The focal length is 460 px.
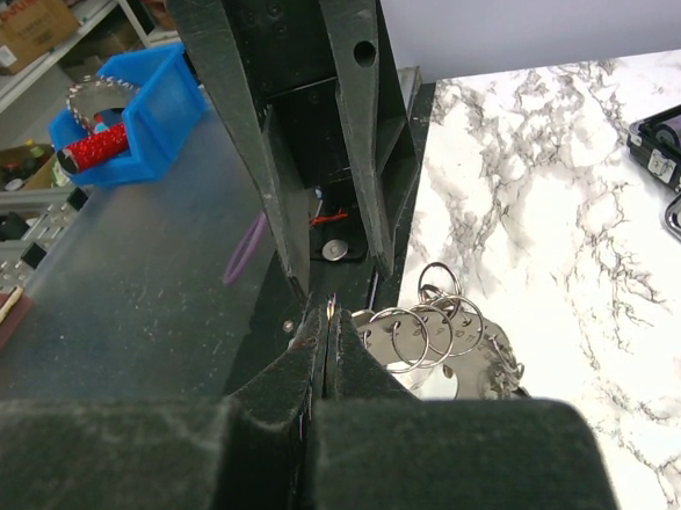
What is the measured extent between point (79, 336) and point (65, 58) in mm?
2463

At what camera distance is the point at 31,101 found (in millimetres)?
2240

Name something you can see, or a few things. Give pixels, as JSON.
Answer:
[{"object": "blue bin", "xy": [122, 111]}, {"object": "rings", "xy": [424, 332]}]

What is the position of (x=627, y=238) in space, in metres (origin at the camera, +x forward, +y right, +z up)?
(0.421, 0.271, 0.016)

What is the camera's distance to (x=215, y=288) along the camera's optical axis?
0.532 meters

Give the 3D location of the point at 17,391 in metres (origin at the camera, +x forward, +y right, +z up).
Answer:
(0.516, -0.364, -0.154)

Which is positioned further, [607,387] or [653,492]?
[607,387]

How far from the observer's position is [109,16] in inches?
96.92

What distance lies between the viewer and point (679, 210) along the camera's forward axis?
406 millimetres

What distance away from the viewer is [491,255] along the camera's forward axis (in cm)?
45.4

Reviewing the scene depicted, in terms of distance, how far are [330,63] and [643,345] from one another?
33.4 centimetres

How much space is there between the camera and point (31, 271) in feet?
2.153

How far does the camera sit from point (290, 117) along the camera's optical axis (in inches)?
7.99

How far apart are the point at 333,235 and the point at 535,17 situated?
42.1 centimetres

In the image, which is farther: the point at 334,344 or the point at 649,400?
the point at 649,400

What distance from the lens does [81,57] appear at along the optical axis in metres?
2.406

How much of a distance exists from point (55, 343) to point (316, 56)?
52.6 cm

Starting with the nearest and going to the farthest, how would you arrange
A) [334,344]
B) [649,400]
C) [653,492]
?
1. [334,344]
2. [653,492]
3. [649,400]
